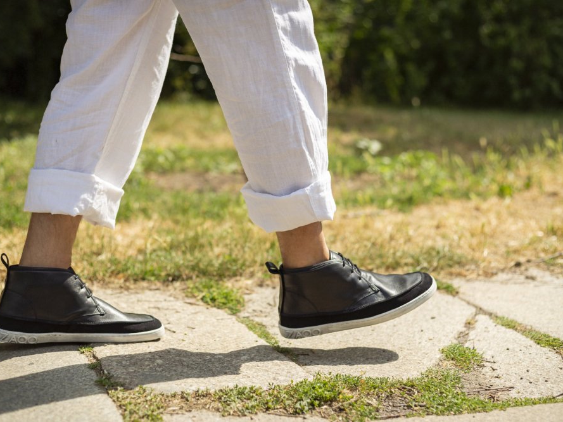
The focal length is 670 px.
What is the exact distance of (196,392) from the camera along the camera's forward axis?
1.34 m

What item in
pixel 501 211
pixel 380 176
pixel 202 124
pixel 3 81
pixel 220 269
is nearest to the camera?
pixel 220 269

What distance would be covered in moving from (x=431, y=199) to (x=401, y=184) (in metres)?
0.33

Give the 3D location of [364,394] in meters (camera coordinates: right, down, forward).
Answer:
(0.17, 0.37, 1.37)

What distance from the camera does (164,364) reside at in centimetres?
148

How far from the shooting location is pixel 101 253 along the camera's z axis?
2253 mm

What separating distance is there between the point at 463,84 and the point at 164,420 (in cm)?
731

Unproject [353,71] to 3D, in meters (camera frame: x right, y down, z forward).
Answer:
(0.89, -1.71, 8.29)

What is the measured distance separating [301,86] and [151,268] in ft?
2.95

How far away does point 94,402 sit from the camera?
1.27 metres

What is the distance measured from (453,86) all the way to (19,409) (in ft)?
24.6

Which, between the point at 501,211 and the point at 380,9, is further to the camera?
the point at 380,9

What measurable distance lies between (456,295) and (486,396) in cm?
66

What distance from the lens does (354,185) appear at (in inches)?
150

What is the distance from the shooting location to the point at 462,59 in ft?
26.1

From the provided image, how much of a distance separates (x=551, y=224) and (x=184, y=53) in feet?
14.5

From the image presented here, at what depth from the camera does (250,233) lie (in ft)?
8.12

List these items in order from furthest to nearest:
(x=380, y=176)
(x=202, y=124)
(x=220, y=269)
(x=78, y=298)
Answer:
(x=202, y=124) → (x=380, y=176) → (x=220, y=269) → (x=78, y=298)

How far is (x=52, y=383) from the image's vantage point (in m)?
1.34

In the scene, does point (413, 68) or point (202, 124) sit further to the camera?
point (413, 68)

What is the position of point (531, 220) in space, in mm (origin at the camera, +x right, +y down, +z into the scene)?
(1055, 40, 2856)

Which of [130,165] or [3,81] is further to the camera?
[3,81]

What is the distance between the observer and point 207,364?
1.49 metres
